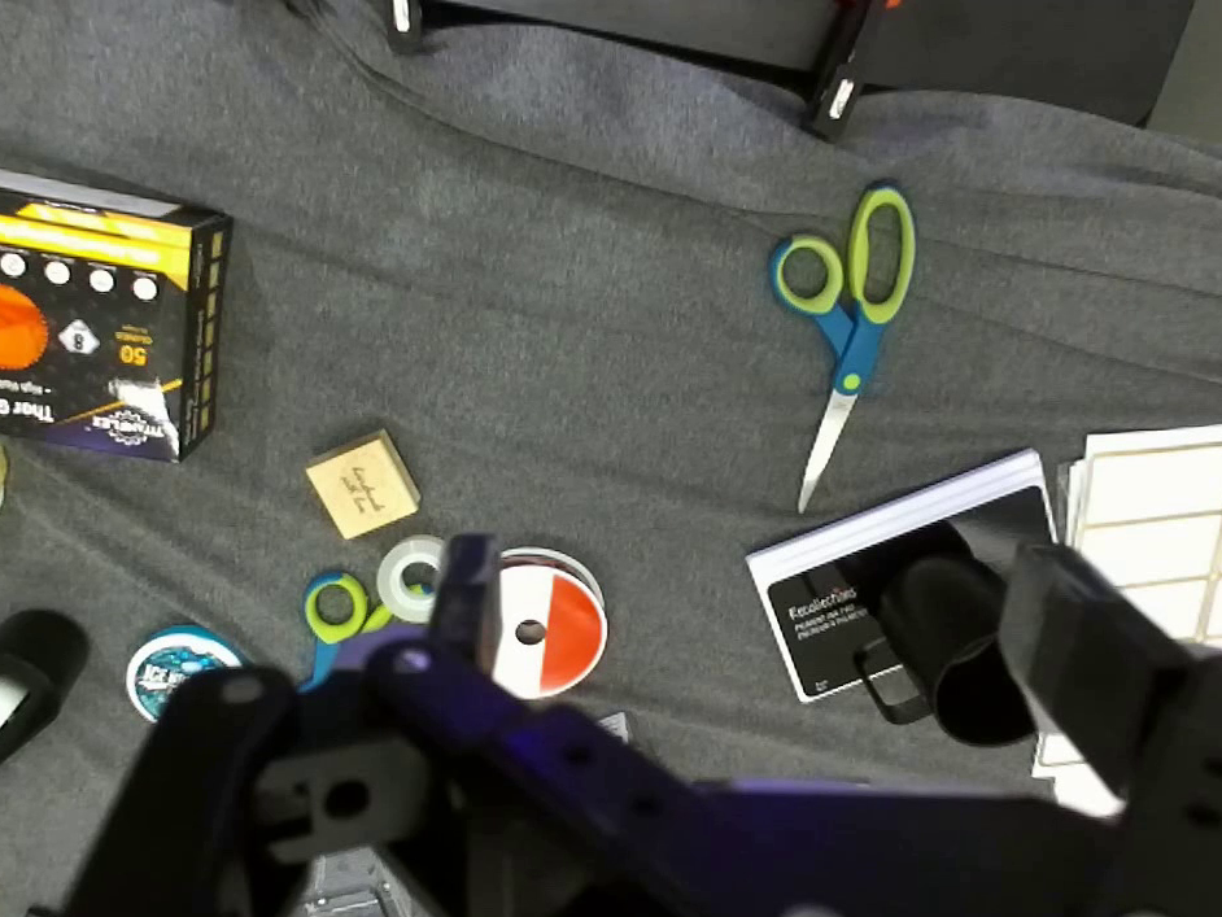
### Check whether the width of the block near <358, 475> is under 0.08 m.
Yes

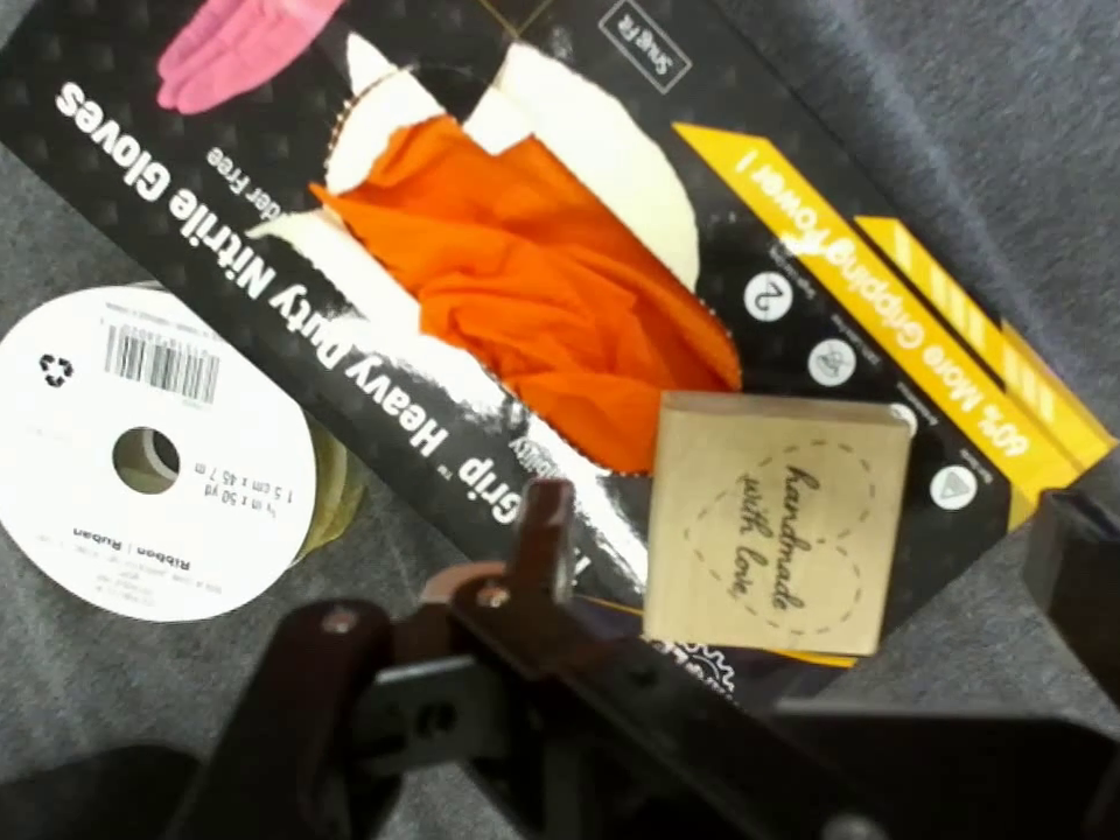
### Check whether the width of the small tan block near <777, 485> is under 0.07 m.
Yes

